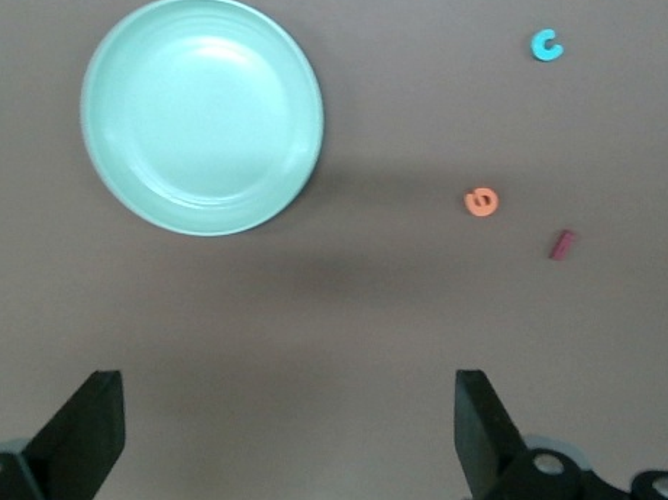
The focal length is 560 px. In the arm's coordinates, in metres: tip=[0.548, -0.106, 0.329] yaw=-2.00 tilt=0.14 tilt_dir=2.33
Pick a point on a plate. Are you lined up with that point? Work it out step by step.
Plate: at (200, 99)
Going straight down, the gripper lands at: (334, 158)
Error right in the picture ≈ -0.113 m
Error up in the picture ≈ 0.053 m
Picture right, in the arm's axes = (cos(yaw), sin(yaw)) = (cos(-2.00), sin(-2.00)) = (-0.416, -0.909)
Picture up, in the arm's axes = (-sin(yaw), cos(yaw)) = (0.909, -0.416)
Move = error right * picture right + error up * picture up = -0.113 * (-0.416, -0.909) + 0.053 * (0.909, -0.416) = (0.095, 0.081) m
Target = tip + move = (0.548, -0.106) + (0.095, 0.081) = (0.643, -0.025) m
Distance to move = sqrt(0.095^2 + 0.081^2) = 0.125 m
Lined up (within 0.02 m)? 0.125 >= 0.02, so no
